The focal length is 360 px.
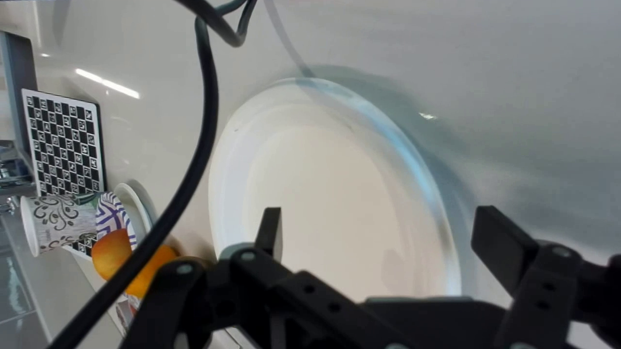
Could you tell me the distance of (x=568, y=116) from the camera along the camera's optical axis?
0.143 metres

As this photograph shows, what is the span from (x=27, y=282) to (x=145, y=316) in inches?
36.30

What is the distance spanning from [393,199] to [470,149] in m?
0.051

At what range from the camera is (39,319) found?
69.4 cm

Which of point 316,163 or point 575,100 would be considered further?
point 316,163

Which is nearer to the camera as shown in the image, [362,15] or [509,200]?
[509,200]

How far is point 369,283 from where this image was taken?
0.751 feet

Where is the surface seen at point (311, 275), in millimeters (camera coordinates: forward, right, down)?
(97, 0, 28)

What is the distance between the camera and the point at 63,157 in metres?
0.650

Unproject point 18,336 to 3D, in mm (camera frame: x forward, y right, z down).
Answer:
(656, -534, 297)

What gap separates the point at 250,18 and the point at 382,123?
0.468 feet

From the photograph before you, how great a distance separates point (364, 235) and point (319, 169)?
0.053m

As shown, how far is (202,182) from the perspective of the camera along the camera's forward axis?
0.367 meters

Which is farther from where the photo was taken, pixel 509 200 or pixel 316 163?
pixel 316 163

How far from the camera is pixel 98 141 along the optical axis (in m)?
0.583

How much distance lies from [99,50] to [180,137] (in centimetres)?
26.2

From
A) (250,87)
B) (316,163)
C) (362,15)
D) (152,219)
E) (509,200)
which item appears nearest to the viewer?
(509,200)

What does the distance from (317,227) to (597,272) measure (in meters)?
0.166

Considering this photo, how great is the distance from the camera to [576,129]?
14.1 centimetres

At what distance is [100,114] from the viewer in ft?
1.866

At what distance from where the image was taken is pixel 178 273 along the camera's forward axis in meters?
0.104

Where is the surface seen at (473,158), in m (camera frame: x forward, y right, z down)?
(0.171, 0.078, -0.008)

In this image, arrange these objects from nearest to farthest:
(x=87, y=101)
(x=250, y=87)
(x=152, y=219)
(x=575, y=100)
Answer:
(x=575, y=100) < (x=250, y=87) < (x=152, y=219) < (x=87, y=101)
